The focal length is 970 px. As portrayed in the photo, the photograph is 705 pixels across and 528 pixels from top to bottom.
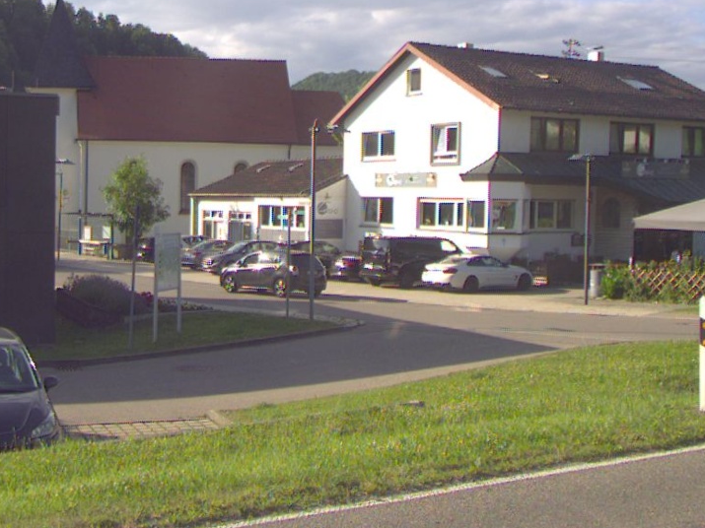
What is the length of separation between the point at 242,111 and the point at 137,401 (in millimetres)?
59478

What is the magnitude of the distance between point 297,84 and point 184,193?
13.1 m

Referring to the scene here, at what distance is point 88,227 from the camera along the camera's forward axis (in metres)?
68.8

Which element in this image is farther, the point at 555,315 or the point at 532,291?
the point at 532,291

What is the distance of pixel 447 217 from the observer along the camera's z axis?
44.1 meters

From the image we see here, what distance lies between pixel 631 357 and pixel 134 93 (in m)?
59.5

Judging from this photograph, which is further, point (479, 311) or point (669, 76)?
point (669, 76)

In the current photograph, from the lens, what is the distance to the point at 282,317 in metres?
23.7

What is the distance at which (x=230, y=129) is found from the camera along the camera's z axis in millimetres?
71193

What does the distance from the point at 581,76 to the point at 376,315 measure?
26.9 m

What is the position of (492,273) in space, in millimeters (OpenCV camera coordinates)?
(5087, 333, 38655)

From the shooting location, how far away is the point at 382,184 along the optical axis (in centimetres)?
4723

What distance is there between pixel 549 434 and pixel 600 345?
10.4 m

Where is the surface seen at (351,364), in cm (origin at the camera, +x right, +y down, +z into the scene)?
(-7, 176, 1812)

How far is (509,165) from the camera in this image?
1599 inches

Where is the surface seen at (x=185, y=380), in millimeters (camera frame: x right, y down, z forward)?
(-2883, 1961, 16722)

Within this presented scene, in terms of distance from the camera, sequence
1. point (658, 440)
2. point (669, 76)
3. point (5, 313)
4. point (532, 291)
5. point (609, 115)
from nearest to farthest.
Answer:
point (658, 440) → point (5, 313) → point (532, 291) → point (609, 115) → point (669, 76)

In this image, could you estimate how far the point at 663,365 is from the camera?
16147 mm

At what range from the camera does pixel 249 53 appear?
2983 inches

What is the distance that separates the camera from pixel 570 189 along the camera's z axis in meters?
45.0

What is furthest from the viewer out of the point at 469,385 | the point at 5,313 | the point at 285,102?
the point at 285,102

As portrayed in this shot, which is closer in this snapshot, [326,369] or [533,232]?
[326,369]

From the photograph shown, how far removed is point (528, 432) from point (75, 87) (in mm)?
67127
